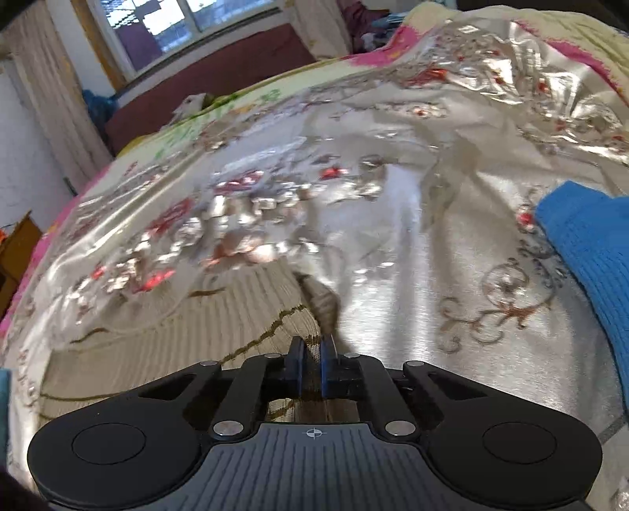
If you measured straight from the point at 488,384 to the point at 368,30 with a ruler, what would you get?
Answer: around 192.7 centimeters
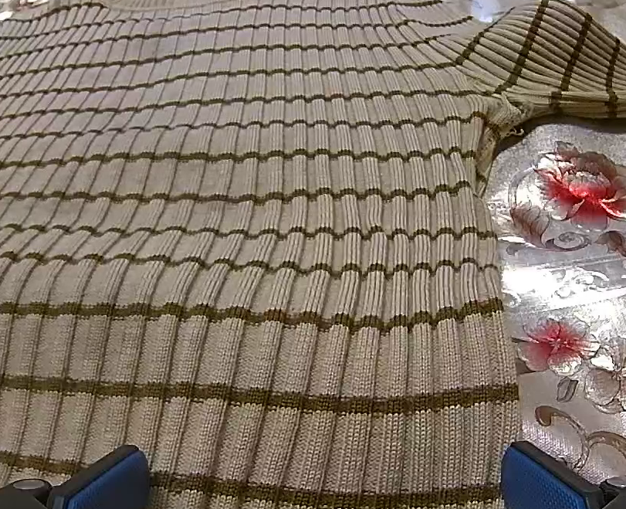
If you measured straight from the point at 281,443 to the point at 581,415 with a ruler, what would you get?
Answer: around 9.5 centimeters
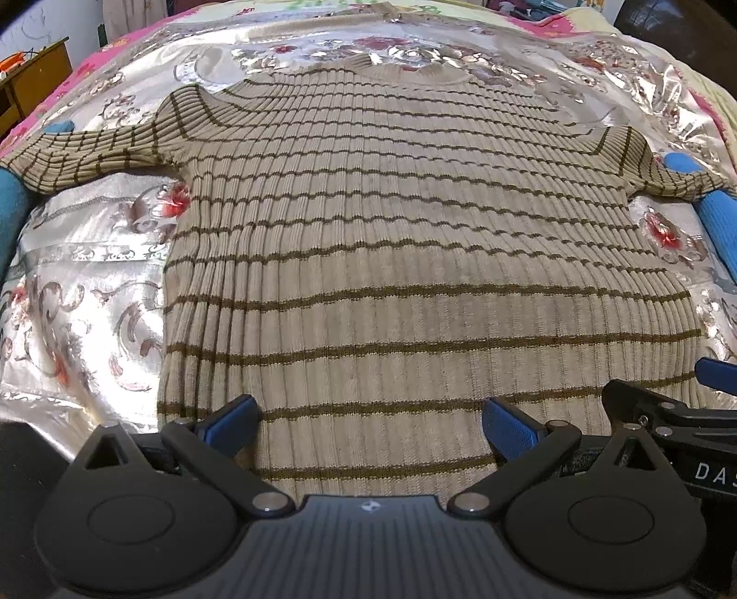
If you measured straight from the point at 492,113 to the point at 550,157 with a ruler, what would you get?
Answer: around 8.0 centimeters
